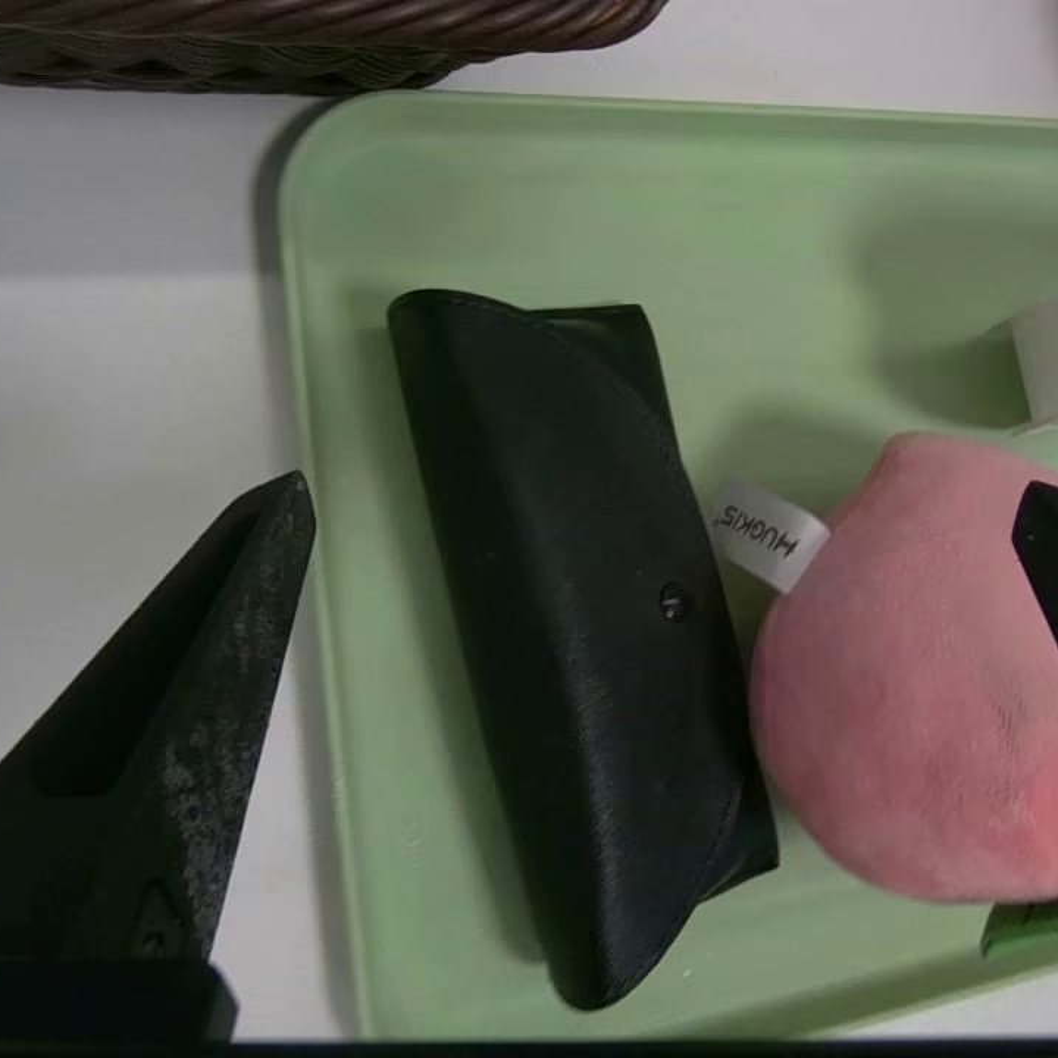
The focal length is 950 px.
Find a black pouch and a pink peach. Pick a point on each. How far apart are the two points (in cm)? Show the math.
Black pouch: pixel (575, 631), depth ≈ 22.3 cm
Pink peach: pixel (927, 719), depth ≈ 20.3 cm
Gap across the image ≈ 7.8 cm
Depth gap = 22.3 − 20.3 = 2.0 cm
Total distance = √(gap across the image² + depth gap²) = √(7.8² + 2.0²) = 8.1 cm
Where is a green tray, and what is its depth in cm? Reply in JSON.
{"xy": [823, 222], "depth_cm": 29.6}
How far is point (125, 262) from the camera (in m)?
0.241
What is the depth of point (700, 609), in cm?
23.8
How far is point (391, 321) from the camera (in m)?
0.228
